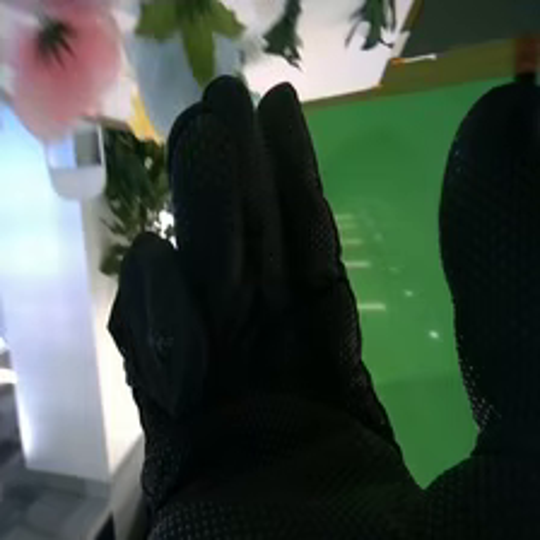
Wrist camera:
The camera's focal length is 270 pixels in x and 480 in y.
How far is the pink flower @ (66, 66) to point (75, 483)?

Approximately 11.3 ft.

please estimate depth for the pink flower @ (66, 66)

Approximately 0.4 ft.

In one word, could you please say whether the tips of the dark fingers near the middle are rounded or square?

Rounded

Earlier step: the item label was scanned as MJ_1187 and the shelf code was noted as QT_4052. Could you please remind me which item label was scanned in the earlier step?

The label was MJ_1187.

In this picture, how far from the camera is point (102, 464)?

Approximately 8.8 ft.

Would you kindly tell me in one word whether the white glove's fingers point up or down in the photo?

Black

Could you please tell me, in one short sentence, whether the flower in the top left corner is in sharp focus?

No, the flower in the top left corner looks blurry.

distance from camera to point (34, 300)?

Approximately 8.4 ft.

